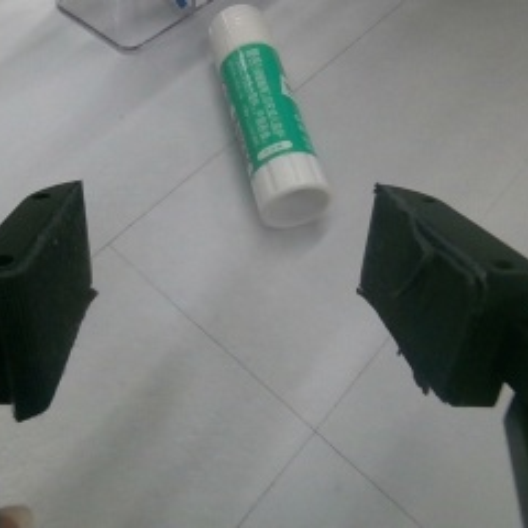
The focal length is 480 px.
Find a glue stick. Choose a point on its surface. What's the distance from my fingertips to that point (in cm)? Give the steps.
Where the fingertips would meet: pixel (216, 243), depth ≈ 10.8 cm
Glue stick: pixel (267, 117), depth ≈ 16.8 cm
Forward = object depth − fingertip depth = 16.8 − 10.8 = 6.0 cm
Right of the fingertips ≈ 2.0 cm
Down from the fingertips ≈ -4.7 cm
Total distance = √(forward² + right² + down²) = √(6.0² + 2.0² + (-4.7)²) = 7.9 cm
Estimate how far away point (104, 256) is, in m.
0.170
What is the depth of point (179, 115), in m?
0.202
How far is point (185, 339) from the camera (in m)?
0.155
